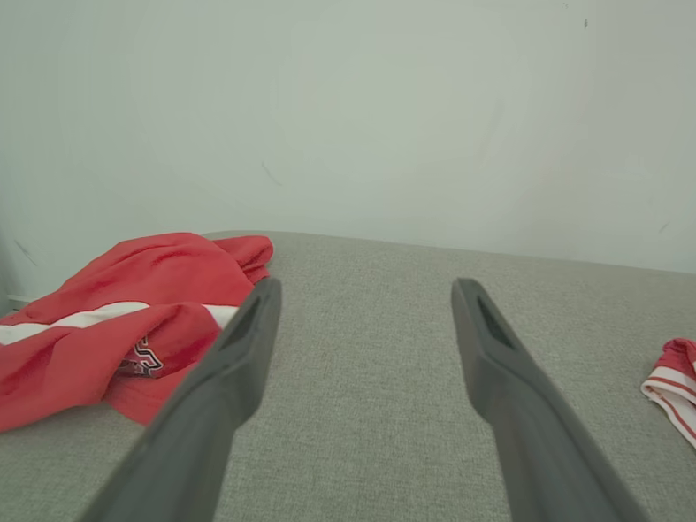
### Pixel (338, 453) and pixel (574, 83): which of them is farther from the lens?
pixel (574, 83)

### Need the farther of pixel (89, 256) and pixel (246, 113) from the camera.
pixel (89, 256)

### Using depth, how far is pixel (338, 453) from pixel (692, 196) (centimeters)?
about 57.8 centimeters

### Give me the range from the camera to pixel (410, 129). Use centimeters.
about 55.9 centimeters

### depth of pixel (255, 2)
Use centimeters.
about 53.1 centimeters

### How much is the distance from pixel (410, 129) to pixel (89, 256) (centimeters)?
about 56.4 centimeters

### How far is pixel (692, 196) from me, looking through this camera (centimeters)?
about 53.0 centimeters

